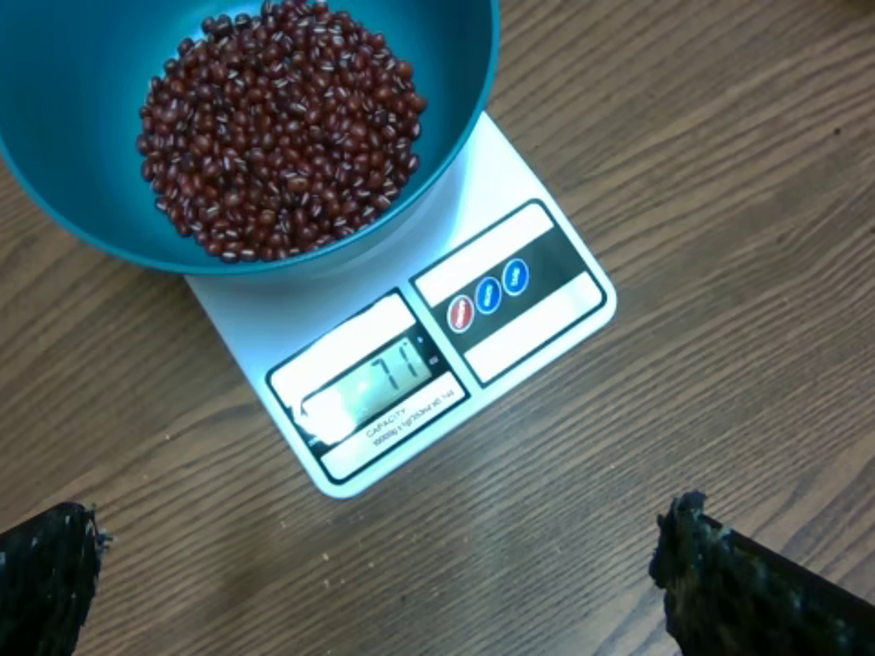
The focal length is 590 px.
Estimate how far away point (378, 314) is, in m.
0.251
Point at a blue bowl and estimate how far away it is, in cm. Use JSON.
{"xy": [75, 53], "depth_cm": 22.0}
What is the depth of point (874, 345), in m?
0.261
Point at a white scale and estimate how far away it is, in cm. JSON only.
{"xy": [381, 348], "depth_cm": 24.9}
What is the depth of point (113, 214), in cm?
21.5
